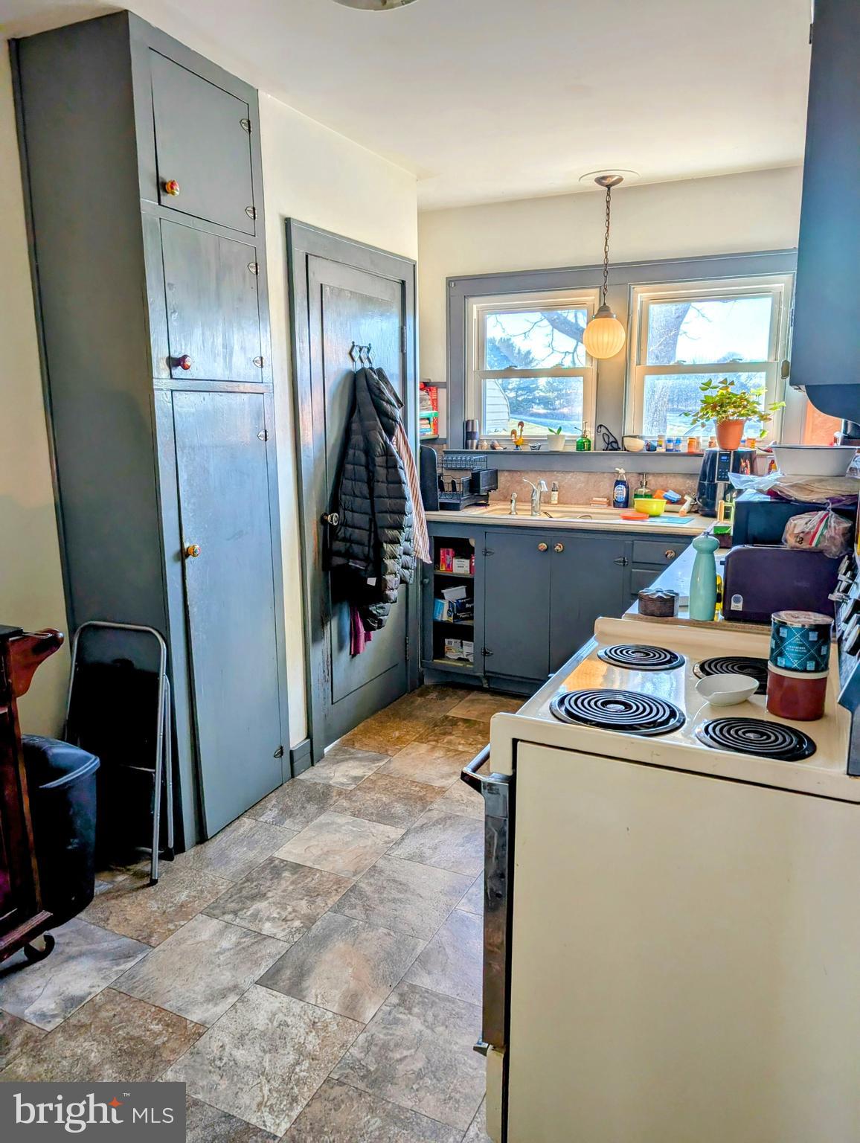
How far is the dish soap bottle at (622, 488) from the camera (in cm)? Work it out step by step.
Opposite edges: (622, 469), (620, 509)
Physical size ≈ 20.9 cm
Size in pixels = √((622 - 620)² + (509 - 469)²) = 40 px
Focal length ≈ 790 px
Distance = focal length · physical size / size in pixels = 790 · 20.9 / 40 = 412.8 cm
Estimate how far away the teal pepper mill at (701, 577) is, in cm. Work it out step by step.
Opposite edges: (705, 533), (701, 621)
Physical size ≈ 21.3 cm
Size in pixels = √((705 - 701)² + (621 - 533)²) = 88 px
Distance = focal length · physical size / size in pixels = 790 · 21.3 / 88 = 191.2 cm
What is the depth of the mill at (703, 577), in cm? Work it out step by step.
Opposite edges: (707, 533), (701, 621)
Physical size ≈ 21.3 cm
Size in pixels = √((707 - 701)² + (621 - 533)²) = 88 px
Distance = focal length · physical size / size in pixels = 790 · 21.3 / 88 = 191.2 cm
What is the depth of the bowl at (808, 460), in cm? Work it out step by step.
Opposite edges: (772, 451), (855, 454)
Physical size ≈ 23.5 cm
Size in pixels = √((855 - 772)² + (454 - 451)²) = 83 px
Distance = focal length · physical size / size in pixels = 790 · 23.5 / 83 = 223.7 cm
